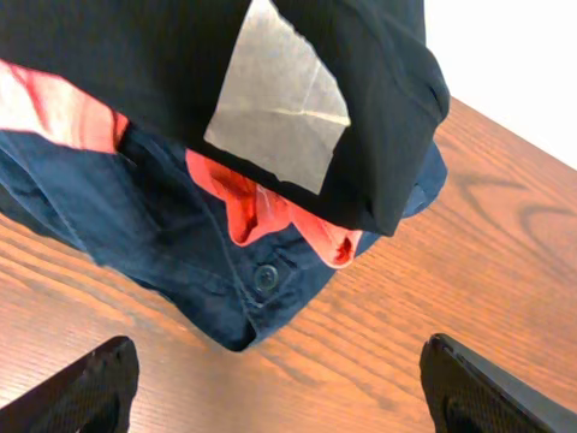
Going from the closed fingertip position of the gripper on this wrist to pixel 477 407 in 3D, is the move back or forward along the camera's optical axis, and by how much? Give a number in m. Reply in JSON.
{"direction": "back", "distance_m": 0.023}

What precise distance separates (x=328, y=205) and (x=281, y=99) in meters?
0.047

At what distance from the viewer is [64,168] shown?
204 millimetres

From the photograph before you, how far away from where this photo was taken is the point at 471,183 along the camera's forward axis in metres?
0.440

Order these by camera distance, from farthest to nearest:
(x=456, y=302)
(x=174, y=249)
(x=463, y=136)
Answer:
(x=463, y=136) → (x=456, y=302) → (x=174, y=249)

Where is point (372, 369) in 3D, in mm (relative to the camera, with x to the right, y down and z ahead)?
(75, 137, 350)

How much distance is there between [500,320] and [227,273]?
0.323 metres

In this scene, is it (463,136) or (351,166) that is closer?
(351,166)

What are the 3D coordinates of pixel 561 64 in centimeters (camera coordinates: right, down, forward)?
(26.2, -14.6, 37.4)

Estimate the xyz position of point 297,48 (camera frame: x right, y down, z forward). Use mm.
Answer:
(3, -53, 124)

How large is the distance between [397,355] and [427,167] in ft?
0.576

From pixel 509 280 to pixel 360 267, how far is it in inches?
7.30

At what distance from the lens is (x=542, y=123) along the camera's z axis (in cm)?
45.1

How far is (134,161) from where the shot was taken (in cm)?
21.5

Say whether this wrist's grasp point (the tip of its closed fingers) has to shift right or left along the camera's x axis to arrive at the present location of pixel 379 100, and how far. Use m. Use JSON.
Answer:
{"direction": "right", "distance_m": 0.034}

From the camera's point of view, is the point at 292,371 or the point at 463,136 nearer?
the point at 292,371

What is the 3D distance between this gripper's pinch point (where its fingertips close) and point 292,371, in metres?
0.249

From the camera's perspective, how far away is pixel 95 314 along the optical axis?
284mm

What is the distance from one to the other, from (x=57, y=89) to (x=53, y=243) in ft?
0.506

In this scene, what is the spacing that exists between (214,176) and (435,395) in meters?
0.141

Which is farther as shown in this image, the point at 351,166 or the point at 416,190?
the point at 416,190

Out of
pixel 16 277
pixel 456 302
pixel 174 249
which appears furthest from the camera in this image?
pixel 456 302

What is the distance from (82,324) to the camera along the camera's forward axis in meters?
0.280

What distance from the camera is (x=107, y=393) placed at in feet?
0.258

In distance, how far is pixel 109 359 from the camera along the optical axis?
8.0 centimetres

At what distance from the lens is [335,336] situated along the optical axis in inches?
13.59

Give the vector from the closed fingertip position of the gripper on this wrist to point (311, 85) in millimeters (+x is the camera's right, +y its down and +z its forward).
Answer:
(10, -77, 35)
